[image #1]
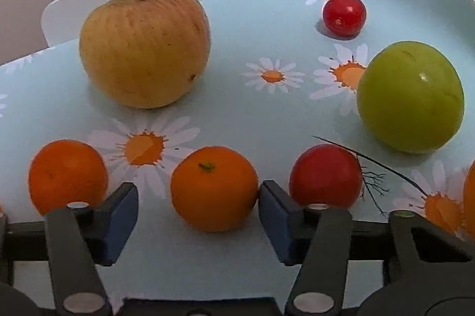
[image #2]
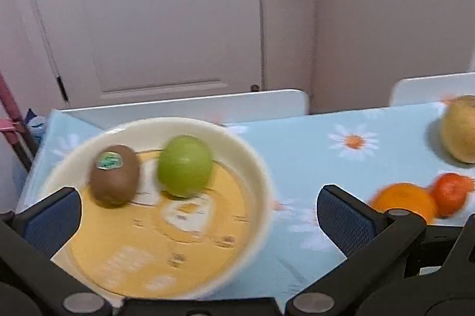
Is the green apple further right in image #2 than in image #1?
no

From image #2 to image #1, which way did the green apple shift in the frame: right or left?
right

